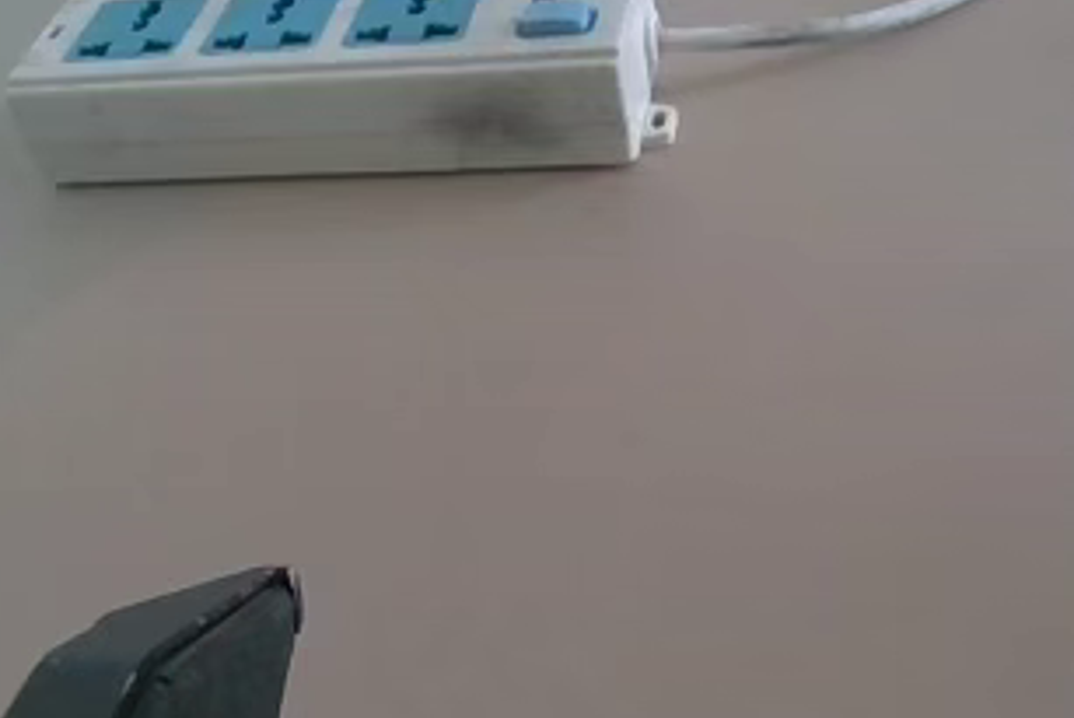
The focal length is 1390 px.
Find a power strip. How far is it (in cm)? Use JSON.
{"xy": [418, 68], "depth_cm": 36.3}
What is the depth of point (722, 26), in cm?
42.0
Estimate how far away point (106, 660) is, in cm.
7.7
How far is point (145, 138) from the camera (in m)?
0.392
